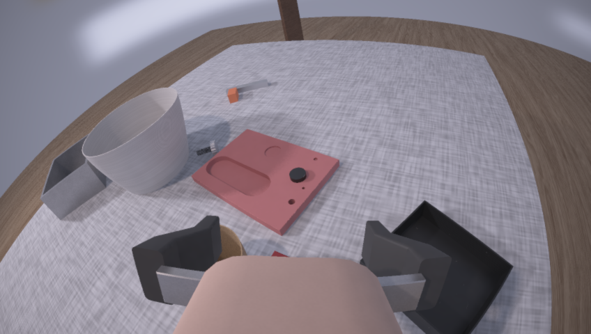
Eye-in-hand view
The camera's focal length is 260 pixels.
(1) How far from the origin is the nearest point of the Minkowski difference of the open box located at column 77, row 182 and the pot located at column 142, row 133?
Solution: 41 mm
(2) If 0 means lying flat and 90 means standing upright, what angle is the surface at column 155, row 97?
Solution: 82 degrees
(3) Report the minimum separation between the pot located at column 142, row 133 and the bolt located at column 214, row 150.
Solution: 23 mm
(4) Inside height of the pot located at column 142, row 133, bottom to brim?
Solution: 126 mm
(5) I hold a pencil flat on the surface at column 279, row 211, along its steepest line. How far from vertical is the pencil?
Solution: 90 degrees
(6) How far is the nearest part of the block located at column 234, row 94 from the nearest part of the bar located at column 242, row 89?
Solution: 12 mm
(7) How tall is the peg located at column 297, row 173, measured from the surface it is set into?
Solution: 8 mm
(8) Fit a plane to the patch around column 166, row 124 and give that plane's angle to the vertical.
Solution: 8 degrees
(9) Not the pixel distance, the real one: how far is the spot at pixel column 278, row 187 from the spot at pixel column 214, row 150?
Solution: 172 mm
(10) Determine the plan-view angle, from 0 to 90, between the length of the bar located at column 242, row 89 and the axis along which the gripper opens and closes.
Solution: 7 degrees
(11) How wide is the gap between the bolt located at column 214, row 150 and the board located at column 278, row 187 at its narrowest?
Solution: 6 mm
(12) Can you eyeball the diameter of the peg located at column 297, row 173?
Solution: 25 mm
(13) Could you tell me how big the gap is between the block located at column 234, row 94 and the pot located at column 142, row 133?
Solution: 158 mm
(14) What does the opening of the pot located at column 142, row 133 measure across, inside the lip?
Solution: 224 mm
